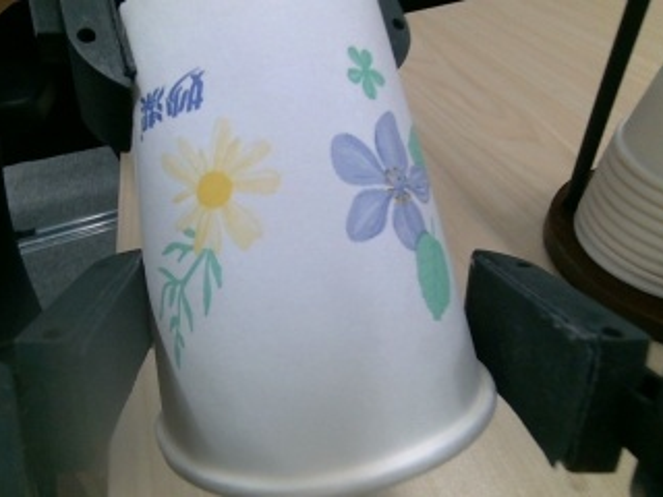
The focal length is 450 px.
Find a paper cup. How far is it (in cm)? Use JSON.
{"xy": [328, 392], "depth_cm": 6.4}
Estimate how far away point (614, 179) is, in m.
0.168
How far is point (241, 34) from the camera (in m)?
0.069
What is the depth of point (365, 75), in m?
0.072
